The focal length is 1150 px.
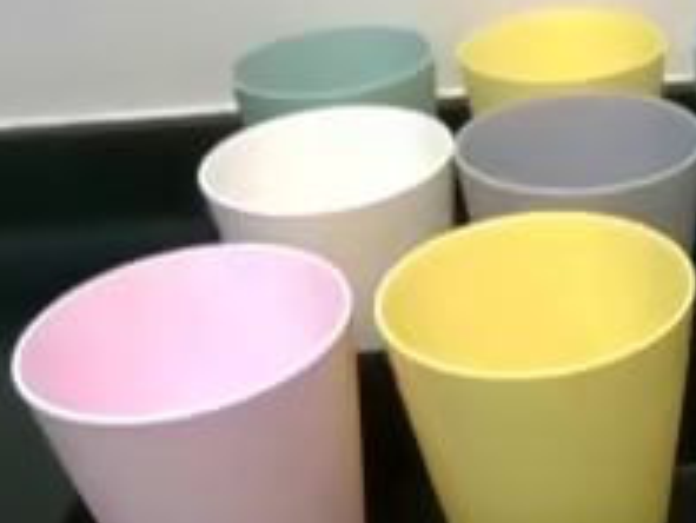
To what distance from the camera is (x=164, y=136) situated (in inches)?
20.00

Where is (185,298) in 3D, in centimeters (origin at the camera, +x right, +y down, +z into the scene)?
(-3.8, 1.0, 30.2)

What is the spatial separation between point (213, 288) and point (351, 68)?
16.9 cm

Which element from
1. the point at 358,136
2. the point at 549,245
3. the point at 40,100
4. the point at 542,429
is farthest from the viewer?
the point at 40,100

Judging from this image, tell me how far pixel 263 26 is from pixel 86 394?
24.6 cm

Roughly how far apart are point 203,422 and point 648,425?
9.5 centimetres

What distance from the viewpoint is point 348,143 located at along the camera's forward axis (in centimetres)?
37.6

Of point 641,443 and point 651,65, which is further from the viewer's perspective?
point 651,65

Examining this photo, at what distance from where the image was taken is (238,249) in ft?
0.998

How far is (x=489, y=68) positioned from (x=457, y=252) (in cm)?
15.8

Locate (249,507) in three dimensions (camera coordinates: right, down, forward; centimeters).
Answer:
(-2.1, 5.4, 26.1)

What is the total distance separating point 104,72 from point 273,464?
0.293m

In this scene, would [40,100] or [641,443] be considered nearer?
[641,443]

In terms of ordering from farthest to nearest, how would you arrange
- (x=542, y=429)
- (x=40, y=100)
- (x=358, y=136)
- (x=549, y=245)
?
(x=40, y=100)
(x=358, y=136)
(x=549, y=245)
(x=542, y=429)

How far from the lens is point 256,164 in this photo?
0.367 m

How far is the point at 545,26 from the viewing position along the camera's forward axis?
45.1cm

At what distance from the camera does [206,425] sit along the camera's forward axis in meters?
0.245

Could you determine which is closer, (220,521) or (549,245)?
(220,521)

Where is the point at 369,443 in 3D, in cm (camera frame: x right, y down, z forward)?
(0.7, 5.3, 33.9)

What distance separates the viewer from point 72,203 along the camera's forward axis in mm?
529

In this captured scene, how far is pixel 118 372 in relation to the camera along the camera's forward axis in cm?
29.3

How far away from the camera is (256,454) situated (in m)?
0.253

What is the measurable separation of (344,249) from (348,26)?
185 millimetres
